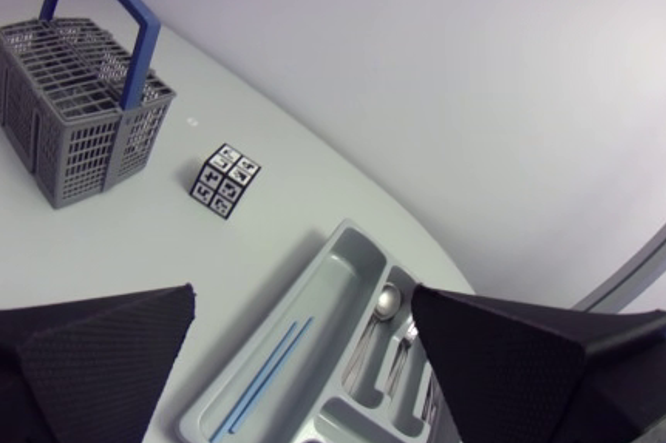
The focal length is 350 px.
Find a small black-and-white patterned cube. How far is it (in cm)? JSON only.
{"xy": [226, 175], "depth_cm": 41.0}
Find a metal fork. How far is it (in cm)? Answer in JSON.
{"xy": [402, 351], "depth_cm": 43.5}
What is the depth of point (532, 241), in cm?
71.3
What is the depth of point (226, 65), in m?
0.79
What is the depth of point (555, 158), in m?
0.62
